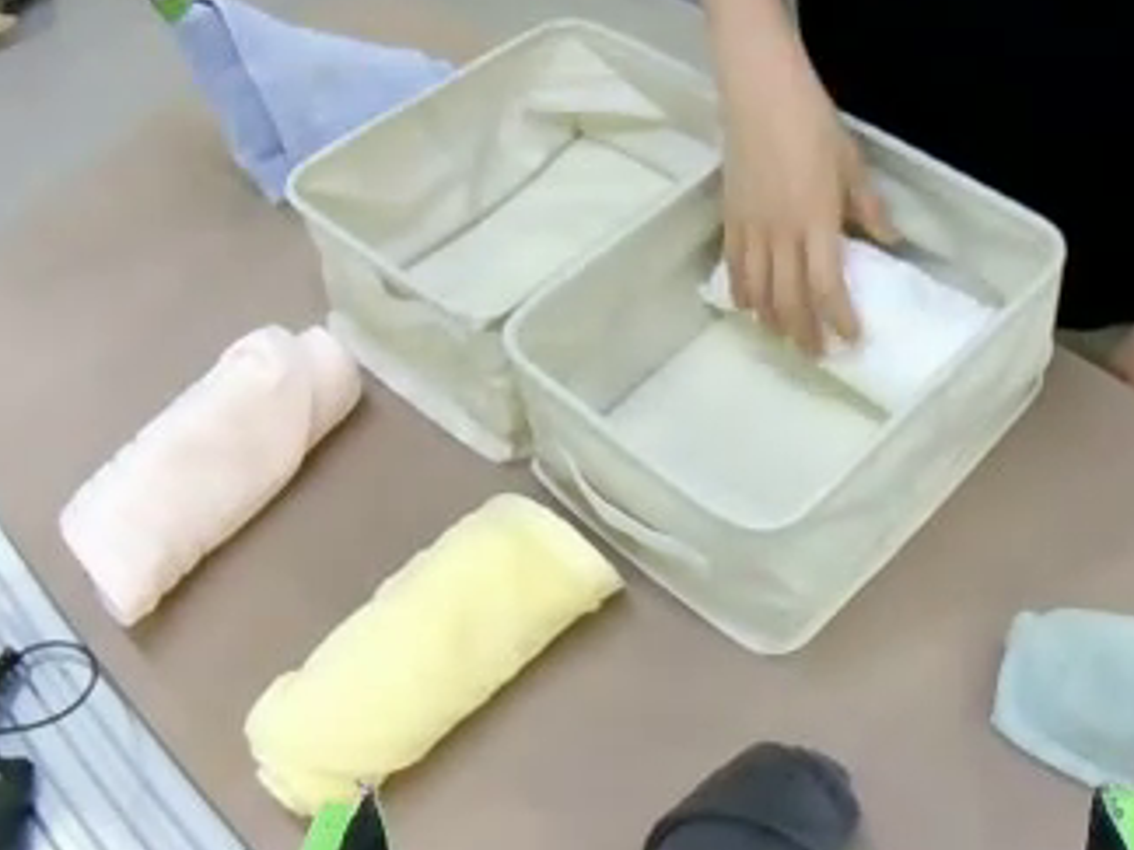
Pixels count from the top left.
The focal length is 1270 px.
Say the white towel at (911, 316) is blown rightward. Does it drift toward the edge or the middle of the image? the edge
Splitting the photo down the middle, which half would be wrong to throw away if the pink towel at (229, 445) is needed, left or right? left
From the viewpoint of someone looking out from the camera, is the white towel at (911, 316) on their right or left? right
